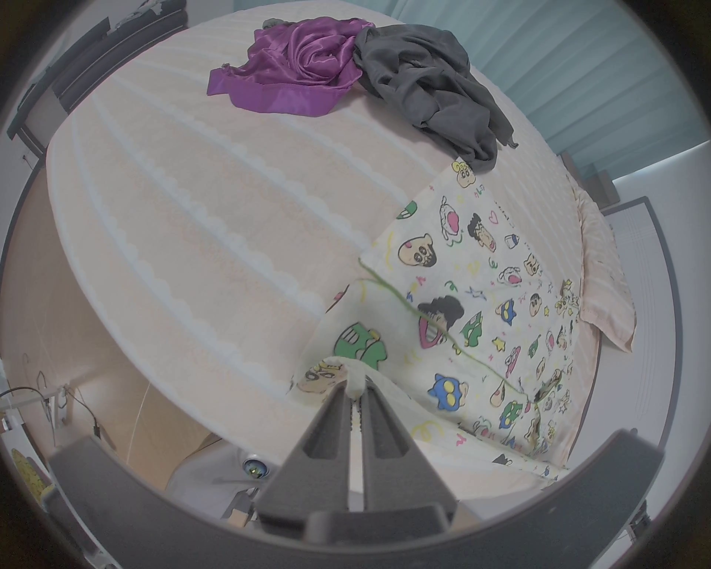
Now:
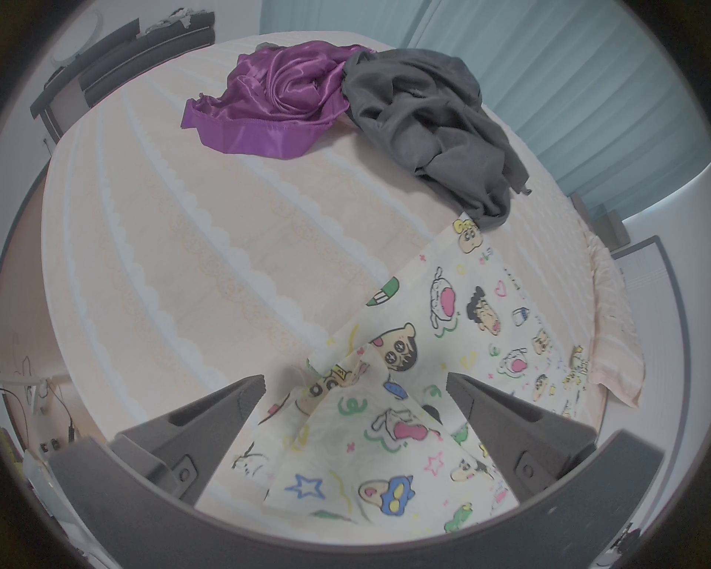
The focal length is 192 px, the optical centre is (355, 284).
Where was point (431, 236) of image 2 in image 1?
[435, 174]
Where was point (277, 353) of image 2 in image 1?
[336, 254]
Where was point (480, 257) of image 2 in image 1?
[475, 191]
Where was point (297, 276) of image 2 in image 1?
[343, 199]
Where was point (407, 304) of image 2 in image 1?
[424, 220]
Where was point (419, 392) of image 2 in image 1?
[441, 285]
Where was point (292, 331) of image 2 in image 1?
[345, 237]
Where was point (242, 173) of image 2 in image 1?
[281, 127]
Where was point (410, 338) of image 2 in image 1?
[429, 245]
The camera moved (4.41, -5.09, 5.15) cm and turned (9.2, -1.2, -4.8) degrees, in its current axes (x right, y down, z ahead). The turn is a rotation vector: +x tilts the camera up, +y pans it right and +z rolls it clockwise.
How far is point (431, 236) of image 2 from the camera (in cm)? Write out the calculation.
Same point in image 1: (435, 174)
Lens distortion: too large to triangulate
Estimated depth: about 19.8 cm
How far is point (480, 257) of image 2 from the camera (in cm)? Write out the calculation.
Same point in image 1: (475, 191)
Lens distortion: too large to triangulate
Estimated depth: about 20.6 cm
